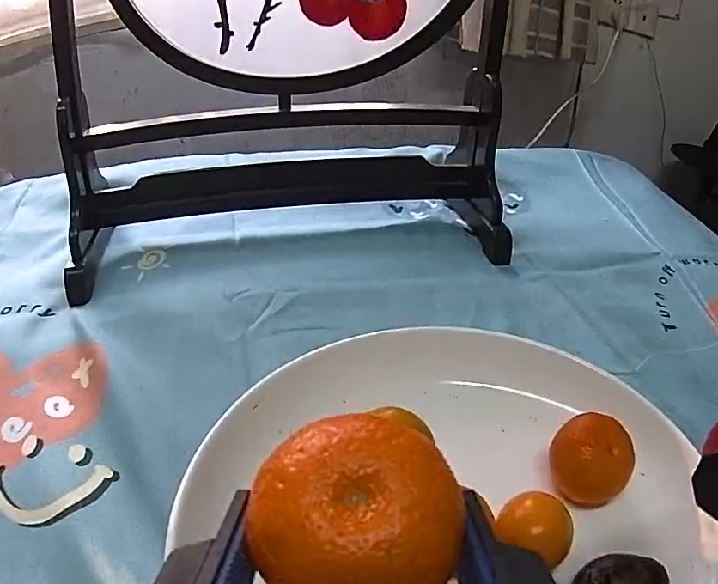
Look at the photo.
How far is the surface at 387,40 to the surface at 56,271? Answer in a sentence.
A string stretched from the surface at 387,40 to the surface at 56,271 would measure 32.4 cm.
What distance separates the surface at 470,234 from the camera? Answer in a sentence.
The surface at 470,234 is at a depth of 46.8 cm.
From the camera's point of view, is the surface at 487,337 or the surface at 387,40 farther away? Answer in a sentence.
Checking the surface at 387,40 against the surface at 487,337, the farther from the camera turns out to be the surface at 387,40.
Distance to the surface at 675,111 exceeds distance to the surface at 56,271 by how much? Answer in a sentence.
The depth gap between the surface at 56,271 and the farther surface at 675,111 is 73.2 cm.
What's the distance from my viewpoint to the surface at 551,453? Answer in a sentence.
The surface at 551,453 has a depth from the camera of 23.6 cm.
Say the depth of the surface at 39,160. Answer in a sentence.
In camera coordinates, the surface at 39,160 has a depth of 92.7 cm.
